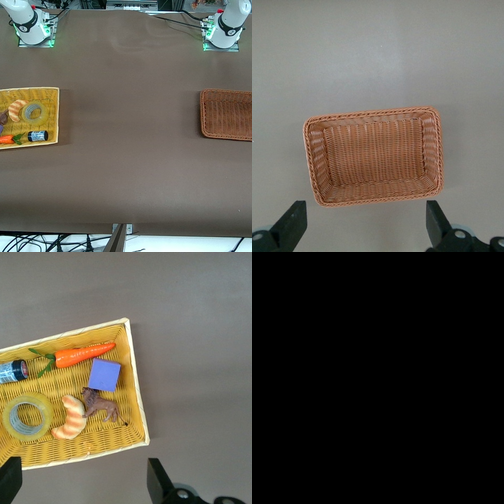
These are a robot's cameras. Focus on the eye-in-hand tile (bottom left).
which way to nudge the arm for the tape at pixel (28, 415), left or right Left.
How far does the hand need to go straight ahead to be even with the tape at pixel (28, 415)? 384 mm.
